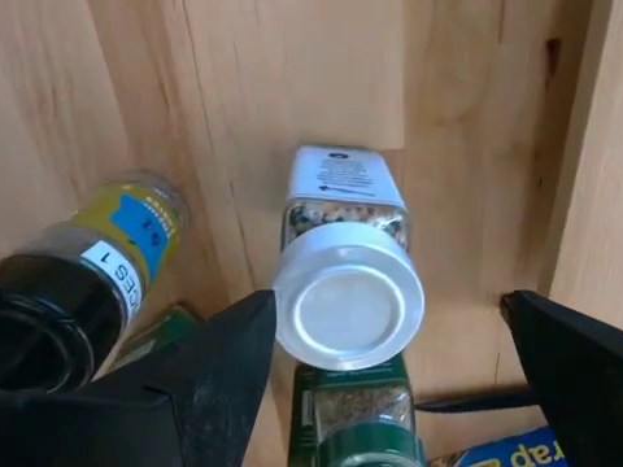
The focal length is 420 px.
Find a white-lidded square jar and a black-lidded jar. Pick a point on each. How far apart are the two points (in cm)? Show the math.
White-lidded square jar: pixel (348, 301), depth ≈ 11.6 cm
Black-lidded jar: pixel (49, 305), depth ≈ 12.2 cm
Gap in the image plane ≈ 8.8 cm
Depth gap = 12.2 - 11.6 = 0.6 cm
Total distance = √(gap in the image plane² + depth gap²) = √(8.8² + 0.6²) = 8.8 cm
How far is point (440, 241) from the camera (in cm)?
23.5
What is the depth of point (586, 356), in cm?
7.6
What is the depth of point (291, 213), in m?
0.134
